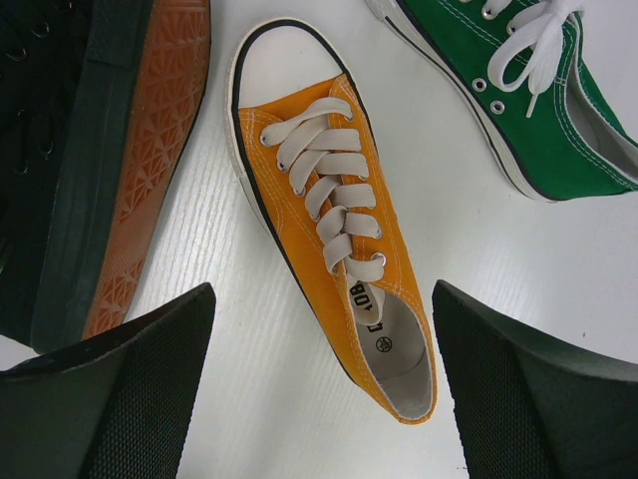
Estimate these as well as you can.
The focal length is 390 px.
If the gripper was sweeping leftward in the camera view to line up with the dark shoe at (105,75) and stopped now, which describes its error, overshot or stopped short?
stopped short

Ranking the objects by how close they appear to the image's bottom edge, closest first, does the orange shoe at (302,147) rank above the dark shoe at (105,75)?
yes

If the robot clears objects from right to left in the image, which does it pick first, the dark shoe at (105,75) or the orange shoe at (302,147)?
the orange shoe

